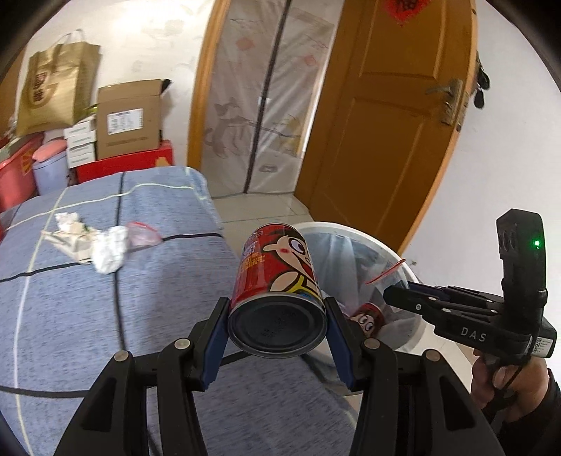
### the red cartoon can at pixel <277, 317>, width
43 millimetres or so.

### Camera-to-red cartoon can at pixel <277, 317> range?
The camera is 100 millimetres from the red cartoon can at pixel <277, 317>.

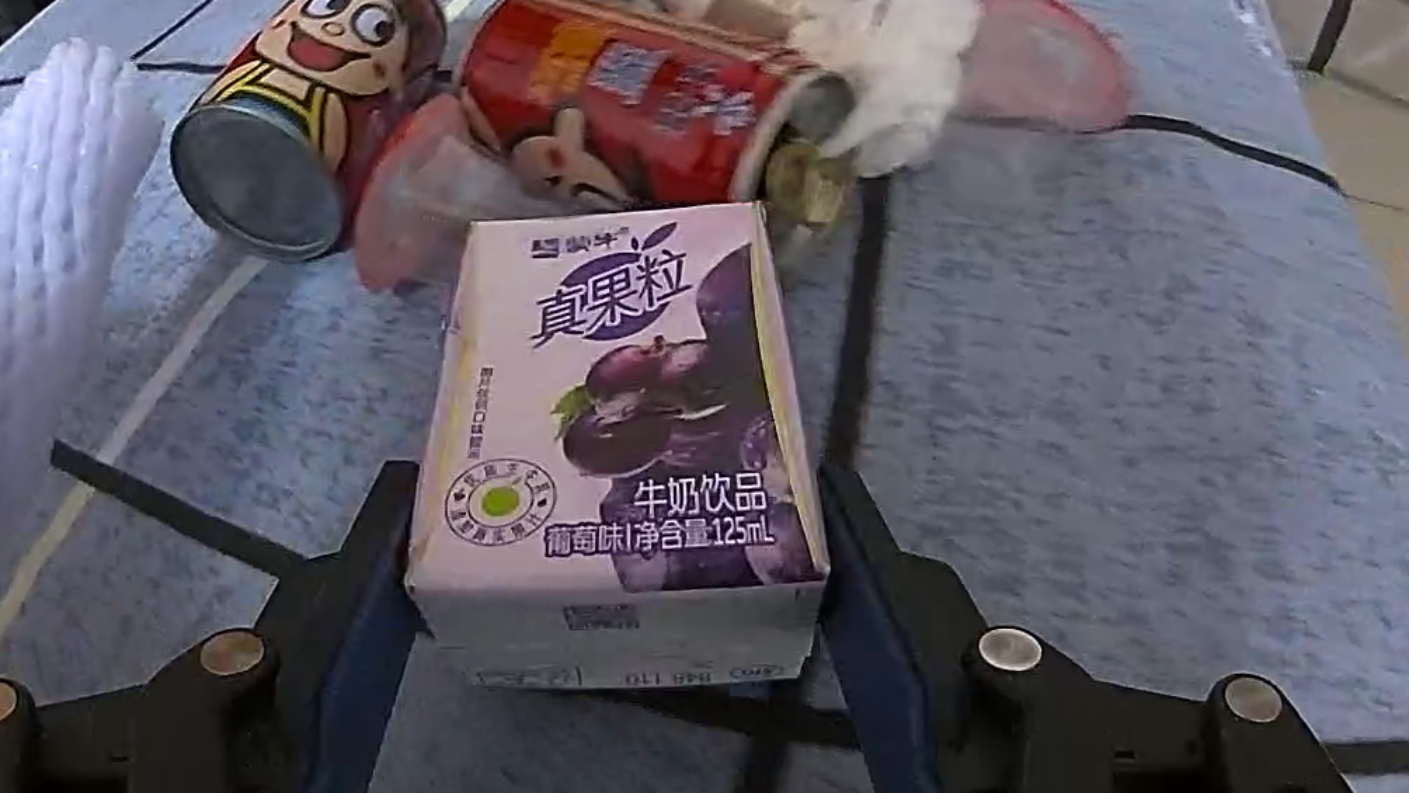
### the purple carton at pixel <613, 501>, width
49 millimetres or so.

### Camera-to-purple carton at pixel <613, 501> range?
The camera is 102 millimetres from the purple carton at pixel <613, 501>.

